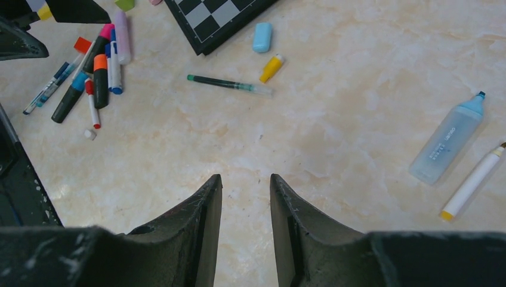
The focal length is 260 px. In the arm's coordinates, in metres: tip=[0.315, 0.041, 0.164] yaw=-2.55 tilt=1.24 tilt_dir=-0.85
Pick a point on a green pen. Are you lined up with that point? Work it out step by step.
Green pen: at (257, 89)
Where the gripper would land if lowered straight down: (295, 209)
Offset right in the image ≈ -0.041 m
Offset up in the image ≈ 0.154 m
Image right, in the arm's axes = (cos(yaw), sin(yaw)) = (cos(-2.55), sin(-2.55)) = (-0.830, -0.558)
Image up, in the arm's axes = (-sin(yaw), cos(yaw)) = (0.558, -0.830)
Move = offset right × image right + offset up × image up = -0.041 × (-0.830, -0.558) + 0.154 × (0.558, -0.830) = (0.120, -0.105) m
Goal = tip + move = (0.315, 0.041) + (0.120, -0.105) = (0.435, -0.064) m
Distance to move = √(0.120² + (-0.105)²) = 0.159 m
Lined up (within 0.02 m)? 0.159 ≥ 0.02, so no
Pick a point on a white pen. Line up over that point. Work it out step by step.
White pen: at (489, 161)
Where the gripper would land if lowered straight down: (295, 209)
Offset right in the image ≈ 0.179 m
Offset up in the image ≈ 0.034 m
Image right, in the arm's axes = (cos(yaw), sin(yaw)) = (cos(-2.55), sin(-2.55)) = (-0.830, -0.558)
Image up, in the arm's axes = (-sin(yaw), cos(yaw)) = (0.558, -0.830)
Move = offset right × image right + offset up × image up = 0.179 × (-0.830, -0.558) + 0.034 × (0.558, -0.830) = (-0.130, -0.128) m
Goal = tip + move = (0.315, 0.041) + (-0.130, -0.128) = (0.185, -0.087) m
Distance to move = √((-0.130)² + (-0.128)²) = 0.182 m
Already lined up (within 0.02 m)? 0.182 ≥ 0.02, so no
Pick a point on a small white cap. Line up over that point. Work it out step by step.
Small white cap: at (90, 134)
Where the gripper would land if lowered straight down: (295, 209)
Offset right in the image ≈ -0.340 m
Offset up in the image ≈ 0.131 m
Image right, in the arm's axes = (cos(yaw), sin(yaw)) = (cos(-2.55), sin(-2.55)) = (-0.830, -0.558)
Image up, in the arm's axes = (-sin(yaw), cos(yaw)) = (0.558, -0.830)
Move = offset right × image right + offset up × image up = -0.340 × (-0.830, -0.558) + 0.131 × (0.558, -0.830) = (0.355, 0.081) m
Goal = tip + move = (0.315, 0.041) + (0.355, 0.081) = (0.670, 0.122) m
Distance to move = √(0.355² + 0.081²) = 0.364 m
Already lined up (within 0.02 m)? 0.364 ≥ 0.02, so no
